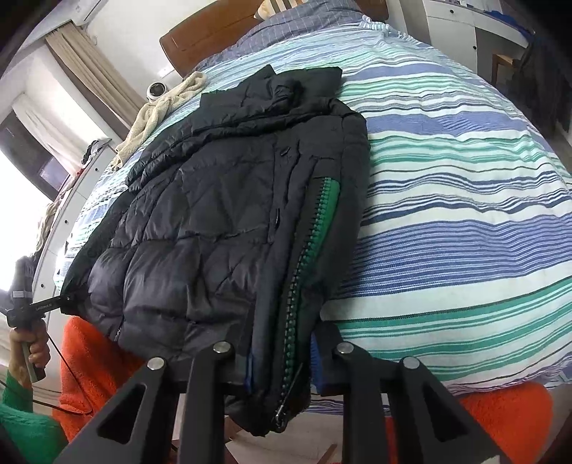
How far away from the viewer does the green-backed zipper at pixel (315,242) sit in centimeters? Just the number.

12.1

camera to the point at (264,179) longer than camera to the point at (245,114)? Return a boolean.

false

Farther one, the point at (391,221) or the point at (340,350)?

point at (391,221)

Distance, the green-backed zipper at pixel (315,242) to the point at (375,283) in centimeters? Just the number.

6.3

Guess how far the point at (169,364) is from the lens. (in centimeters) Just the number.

6.6

